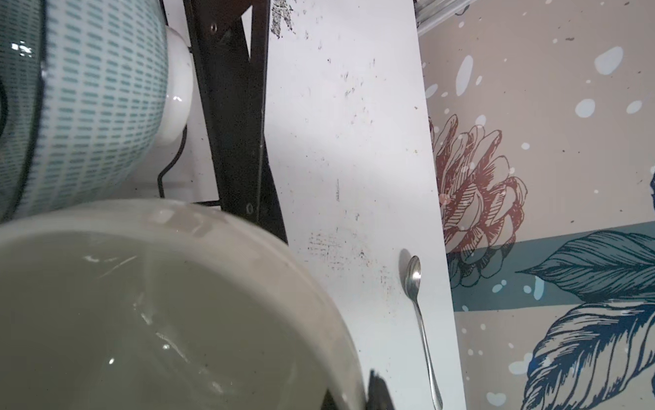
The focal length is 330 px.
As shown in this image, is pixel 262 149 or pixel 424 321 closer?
pixel 262 149

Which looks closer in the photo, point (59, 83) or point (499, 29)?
point (59, 83)

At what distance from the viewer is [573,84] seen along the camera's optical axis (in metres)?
0.430

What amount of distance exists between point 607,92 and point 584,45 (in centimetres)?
7.3

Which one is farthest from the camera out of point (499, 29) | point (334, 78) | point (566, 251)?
point (499, 29)

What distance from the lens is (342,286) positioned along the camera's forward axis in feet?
0.972

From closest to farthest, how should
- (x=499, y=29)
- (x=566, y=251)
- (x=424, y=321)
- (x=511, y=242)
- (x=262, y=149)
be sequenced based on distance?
1. (x=262, y=149)
2. (x=424, y=321)
3. (x=566, y=251)
4. (x=511, y=242)
5. (x=499, y=29)

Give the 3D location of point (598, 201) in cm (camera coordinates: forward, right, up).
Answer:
(39.4, 34.5, 0.4)

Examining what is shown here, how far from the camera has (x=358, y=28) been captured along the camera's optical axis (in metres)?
0.408

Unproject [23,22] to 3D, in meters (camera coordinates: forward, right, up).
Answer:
(0.081, -0.067, 0.038)

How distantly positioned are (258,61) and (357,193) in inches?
7.71

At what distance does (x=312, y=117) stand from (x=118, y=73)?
22.2cm

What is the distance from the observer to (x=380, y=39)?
1.466 ft

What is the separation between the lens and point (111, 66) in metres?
0.098

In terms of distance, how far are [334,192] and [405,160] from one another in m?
0.155

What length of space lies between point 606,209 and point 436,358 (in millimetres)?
274

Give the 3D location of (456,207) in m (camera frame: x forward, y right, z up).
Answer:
(0.535, 0.214, -0.003)

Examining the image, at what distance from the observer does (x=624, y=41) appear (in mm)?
394

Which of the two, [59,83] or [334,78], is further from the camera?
[334,78]

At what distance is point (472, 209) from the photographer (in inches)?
20.22

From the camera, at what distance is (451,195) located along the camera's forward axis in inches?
21.39

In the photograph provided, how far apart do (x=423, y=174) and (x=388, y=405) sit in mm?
404

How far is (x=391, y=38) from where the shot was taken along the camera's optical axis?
47.2 centimetres
